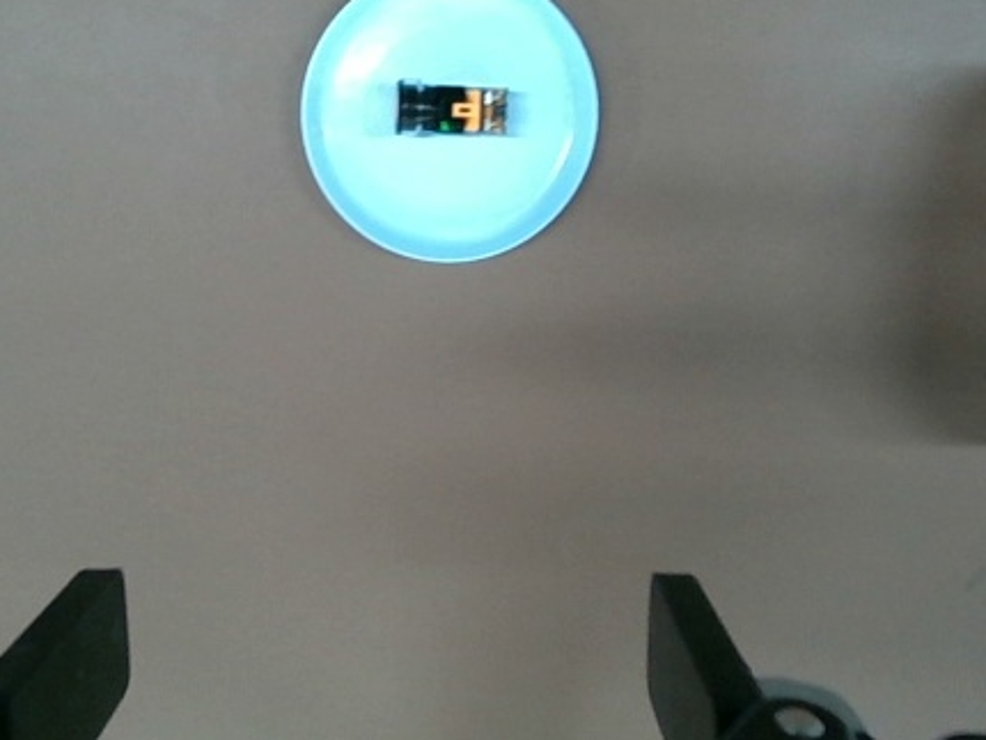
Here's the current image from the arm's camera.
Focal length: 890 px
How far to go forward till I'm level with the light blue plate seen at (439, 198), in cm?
42.6
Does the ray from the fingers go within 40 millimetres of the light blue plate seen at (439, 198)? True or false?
false
